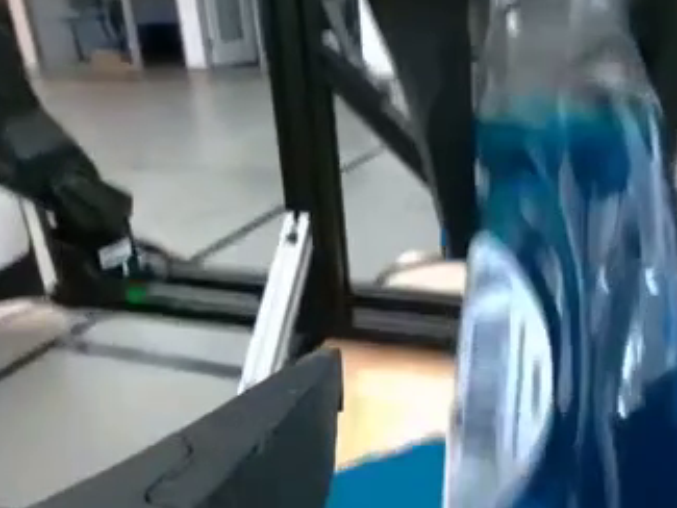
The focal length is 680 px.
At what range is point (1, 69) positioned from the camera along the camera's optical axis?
57.2 centimetres

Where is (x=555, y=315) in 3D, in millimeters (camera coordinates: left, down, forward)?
(-40, 11, 118)

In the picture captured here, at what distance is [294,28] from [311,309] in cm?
20.4

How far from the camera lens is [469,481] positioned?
121 millimetres

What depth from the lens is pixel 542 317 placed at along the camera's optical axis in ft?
0.389

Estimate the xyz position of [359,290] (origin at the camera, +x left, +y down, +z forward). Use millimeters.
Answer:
(-19, 29, 545)

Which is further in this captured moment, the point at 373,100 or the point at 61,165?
the point at 61,165

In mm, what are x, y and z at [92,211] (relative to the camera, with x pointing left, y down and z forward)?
(206, -36, 614)

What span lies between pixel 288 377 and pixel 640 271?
66 mm

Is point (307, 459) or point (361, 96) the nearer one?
point (307, 459)

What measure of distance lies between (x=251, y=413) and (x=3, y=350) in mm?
2525

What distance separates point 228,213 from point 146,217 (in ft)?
1.180

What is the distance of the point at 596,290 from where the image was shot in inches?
4.53

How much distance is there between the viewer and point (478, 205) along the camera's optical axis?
132 mm

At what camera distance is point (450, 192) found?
145mm

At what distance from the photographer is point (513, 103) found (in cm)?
12.5

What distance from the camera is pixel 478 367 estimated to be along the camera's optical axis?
122 millimetres

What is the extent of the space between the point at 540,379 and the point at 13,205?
2537 mm

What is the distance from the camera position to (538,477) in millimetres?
115

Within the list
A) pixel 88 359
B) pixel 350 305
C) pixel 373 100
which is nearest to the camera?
pixel 373 100

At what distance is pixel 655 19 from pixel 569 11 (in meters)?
0.026

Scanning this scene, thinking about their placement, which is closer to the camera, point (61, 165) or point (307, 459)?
point (307, 459)

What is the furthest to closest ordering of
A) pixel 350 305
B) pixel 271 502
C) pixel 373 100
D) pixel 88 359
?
pixel 88 359
pixel 350 305
pixel 373 100
pixel 271 502
